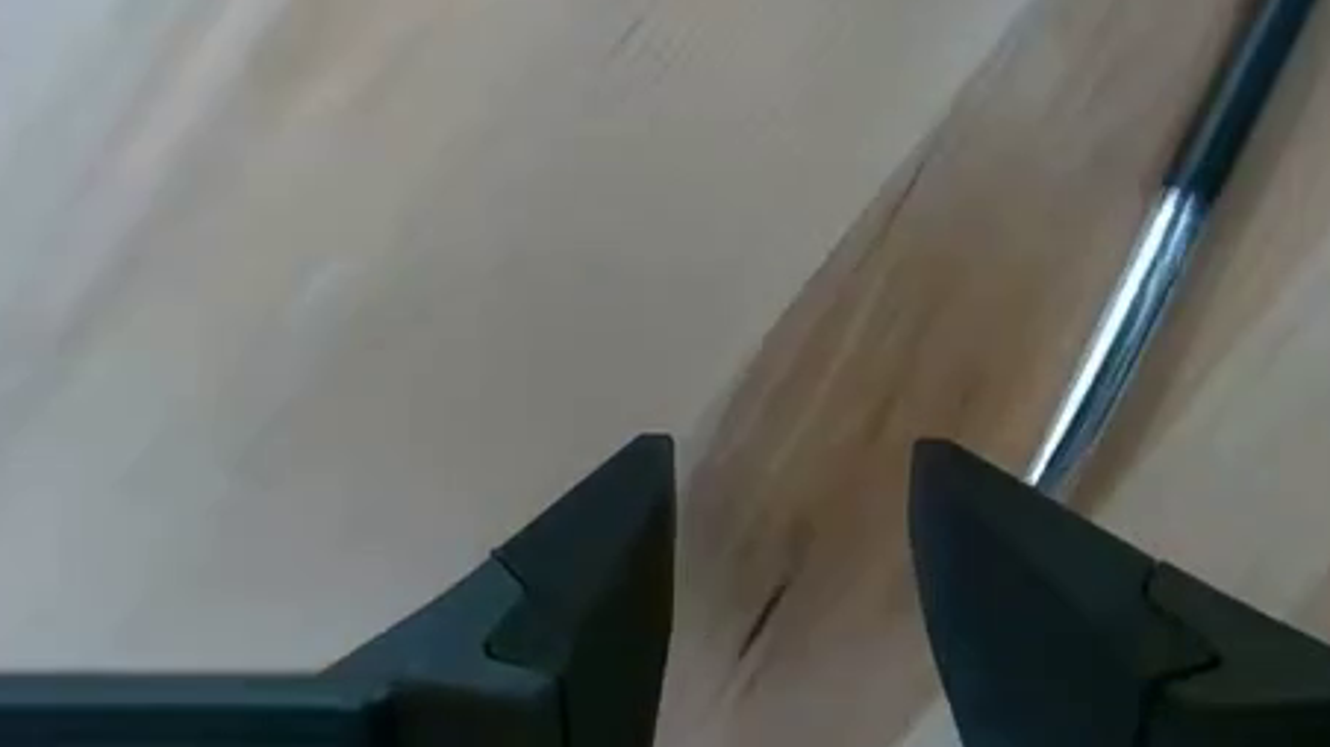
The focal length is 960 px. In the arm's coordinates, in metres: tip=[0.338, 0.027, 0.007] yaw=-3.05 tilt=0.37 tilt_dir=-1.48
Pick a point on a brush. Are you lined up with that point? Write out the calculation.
Brush: pixel (1246, 80)
Spot straight below the gripper: (807, 485)
Offset right in the image ≈ 0.049 m
Offset up in the image ≈ 0.047 m
Image right, in the arm's axes = (cos(yaw), sin(yaw)) = (cos(-3.05), sin(-3.05)) = (-0.996, -0.091)
Image up, in the arm's axes = (-sin(yaw), cos(yaw)) = (0.091, -0.996)
Move = offset right · image right + offset up · image up = 0.049 · (-0.996, -0.091) + 0.047 · (0.091, -0.996) = (-0.045, -0.051) m
Goal = tip + move = (0.338, 0.027) + (-0.045, -0.051) = (0.293, -0.024) m
Distance to move = √((-0.045)² + (-0.051)²) = 0.068 m
Lined up (within 0.02 m)? 0.068 ≥ 0.02, so no
